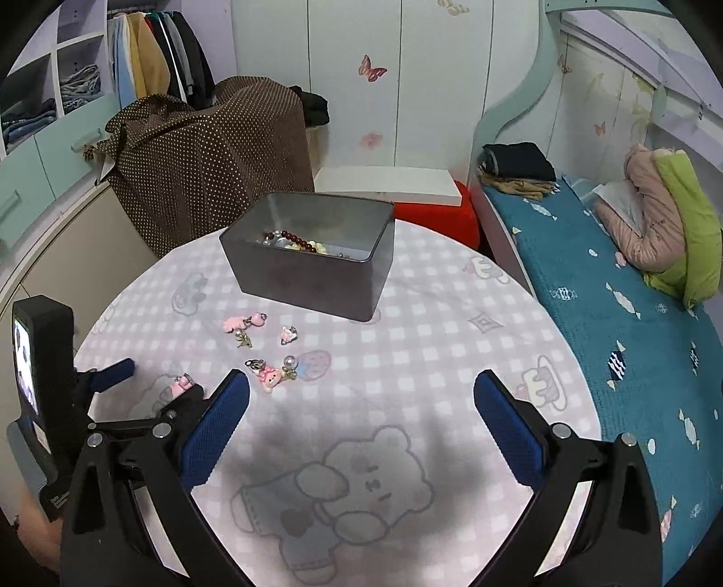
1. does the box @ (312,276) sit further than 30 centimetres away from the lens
No
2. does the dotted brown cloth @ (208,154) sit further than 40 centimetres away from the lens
Yes
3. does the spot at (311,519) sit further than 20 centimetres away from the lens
No
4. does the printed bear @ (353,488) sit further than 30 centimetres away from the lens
No
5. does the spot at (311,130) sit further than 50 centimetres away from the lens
Yes
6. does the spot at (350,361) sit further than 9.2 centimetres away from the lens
Yes
